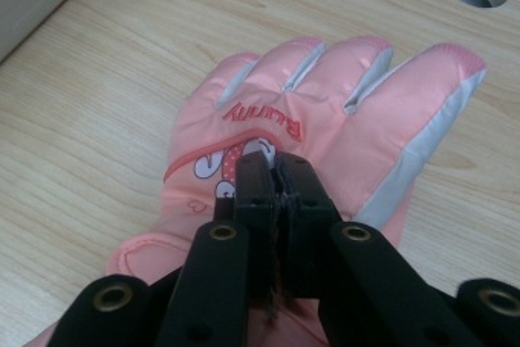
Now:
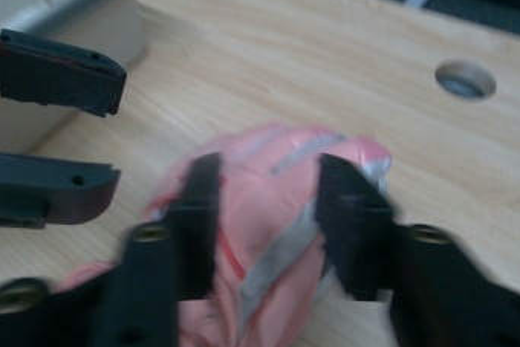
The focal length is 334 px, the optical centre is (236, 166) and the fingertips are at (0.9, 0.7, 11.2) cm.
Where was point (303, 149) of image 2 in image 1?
[375, 69]
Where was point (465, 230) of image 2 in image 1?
[498, 147]
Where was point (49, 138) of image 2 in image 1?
out of view
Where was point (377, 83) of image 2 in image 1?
out of view
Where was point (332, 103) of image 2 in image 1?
[339, 18]
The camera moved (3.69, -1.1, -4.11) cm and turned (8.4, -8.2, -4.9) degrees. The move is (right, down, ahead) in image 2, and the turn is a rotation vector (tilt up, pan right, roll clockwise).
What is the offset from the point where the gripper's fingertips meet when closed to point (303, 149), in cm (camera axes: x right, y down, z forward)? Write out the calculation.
Match in image 1: (375, 69)
Lens distortion: small
Without the rotation = (375, 69) rotated by (-8.4, 8.2, 4.9) degrees = (436, 130)
Parallax in x = 436 - 303 = 133 px
Pixels from centre = 436 - 236 = 200 px
Depth = (focal length · move right - pixels from centre · move ahead) / parallax = (334 · 3.69 - 200 · (-4.11)) / 133 = (1232.46 - (-822)) / 133 = 2054.46 / 133 = 15.4 cm
Right of the camera = (x - centre x) · depth / focal length = (303 - 236) · 15.4 / 334 = 3.1 cm
Down from the camera = (y - centre y) · depth / focal length = (149 - 166) · 15.4 / 334 = -0.8 cm
Offset = (right, down, depth) - fingertips = (3.1, -0.8, 15.4) - (0.9, 0.7, 11.2) = (2.2, -1.5, 4.2) cm
Would the fingertips close on that exact spot? no
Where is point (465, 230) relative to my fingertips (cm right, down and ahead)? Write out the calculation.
Match in image 1: (498, 147)
Lens distortion: small
Without the rotation = (498, 147) rotated by (-8.4, 8.2, 4.9) degrees = (587, 225)
Parallax in x = 587 - 465 = 122 px
Pixels from centre = 587 - 236 = 351 px
Depth = (focal length · move right - pixels from centre · move ahead) / parallax = (334 · 3.69 - 351 · (-4.11)) / 122 = (1232.46 - (-1442.61)) / 122 = 2675.07 / 122 = 21.9 cm
Right of the camera ≈ 15.2 cm
Down from the camera ≈ 4.2 cm
Offset = (right, down, depth) - fingertips = (15.2, 4.2, 21.9) - (0.9, 0.7, 11.2) = (14.3, 3.5, 10.7) cm
Would the fingertips close on that exact spot? no
